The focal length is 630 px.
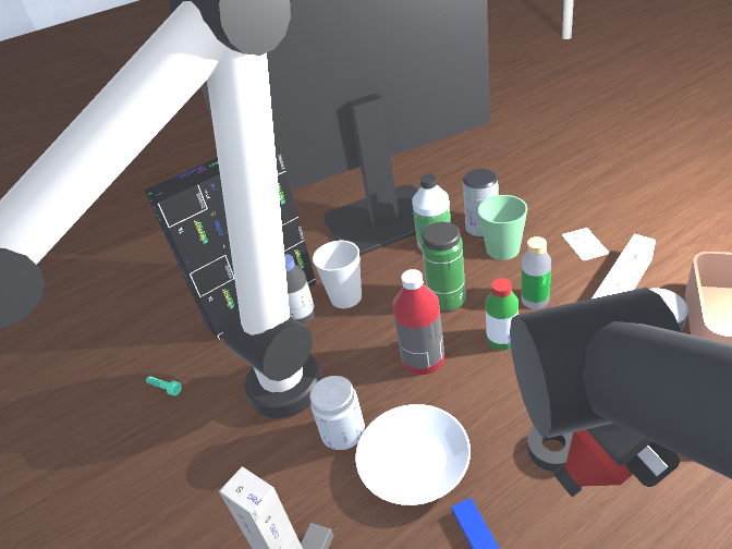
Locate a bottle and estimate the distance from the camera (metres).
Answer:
(429, 205), 1.145 metres

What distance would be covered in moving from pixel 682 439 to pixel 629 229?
0.97m

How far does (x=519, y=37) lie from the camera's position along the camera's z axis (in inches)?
76.89

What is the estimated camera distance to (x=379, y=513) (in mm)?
824

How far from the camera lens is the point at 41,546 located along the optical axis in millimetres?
872

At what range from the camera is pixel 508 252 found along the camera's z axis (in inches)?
45.23

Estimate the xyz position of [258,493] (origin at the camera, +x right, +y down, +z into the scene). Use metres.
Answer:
(-0.113, 0.233, 0.671)

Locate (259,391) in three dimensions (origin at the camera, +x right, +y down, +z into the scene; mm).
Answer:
(-162, 180, 971)

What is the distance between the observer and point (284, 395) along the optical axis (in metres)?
0.96

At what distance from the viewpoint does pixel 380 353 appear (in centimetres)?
103.7

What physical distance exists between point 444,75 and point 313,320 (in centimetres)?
52.2

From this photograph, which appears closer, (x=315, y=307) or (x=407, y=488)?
(x=407, y=488)

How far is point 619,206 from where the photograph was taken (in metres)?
1.23

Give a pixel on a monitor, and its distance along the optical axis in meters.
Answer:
[375, 98], 1.125 meters

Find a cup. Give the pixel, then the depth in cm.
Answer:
(341,279), 107.6 cm

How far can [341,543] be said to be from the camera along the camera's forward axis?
803mm

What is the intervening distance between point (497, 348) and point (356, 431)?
0.27 metres

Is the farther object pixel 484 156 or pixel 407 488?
pixel 484 156

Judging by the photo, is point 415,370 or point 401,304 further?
point 415,370

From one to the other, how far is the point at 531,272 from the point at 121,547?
71.5 cm
